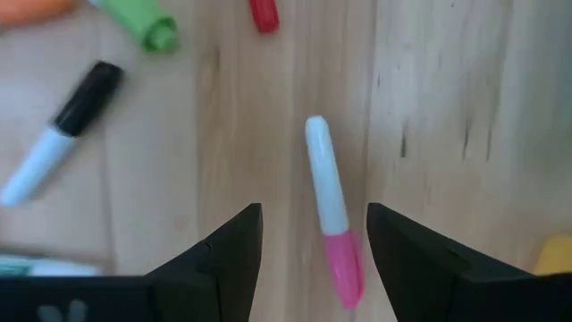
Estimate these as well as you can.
Q1. What's the camera's distance to the pink-capped marker at 330,215?
A1. 122 mm.

Q2. The spot at pixel 307,219 and the pink-capped marker at 330,215: distance?
A2. 16 mm.

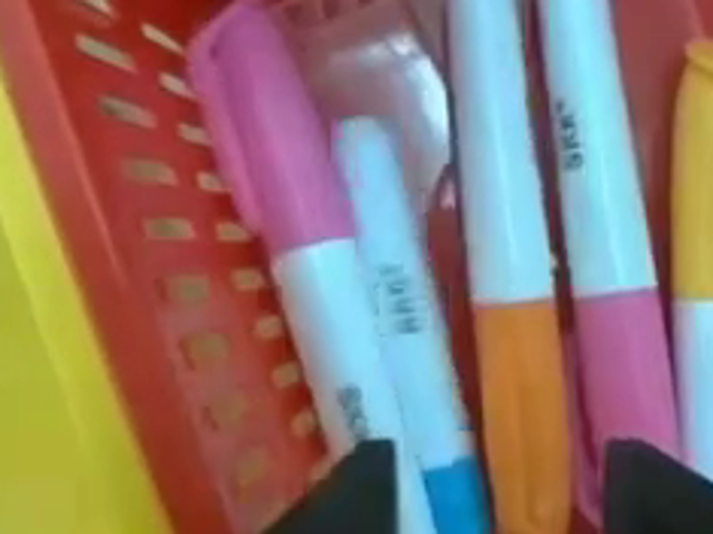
Q3. What's the camera's distance to the spot at pixel 195,350?
A3. 108 mm.

Q4. The spot at pixel 444,165 and the spot at pixel 238,19: distance?
A4. 36 mm.

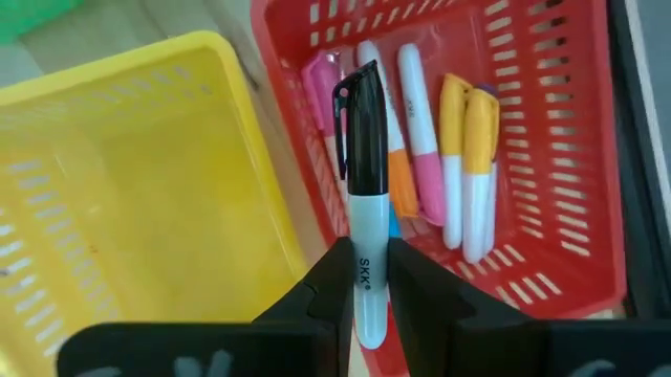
Q5. What's the camera's distance to the black-capped marker at 361,157?
A5. 92 mm.

Q6. The black-capped marker at 361,157 and the spot at pixel 222,34: distance?
A6. 104 mm.

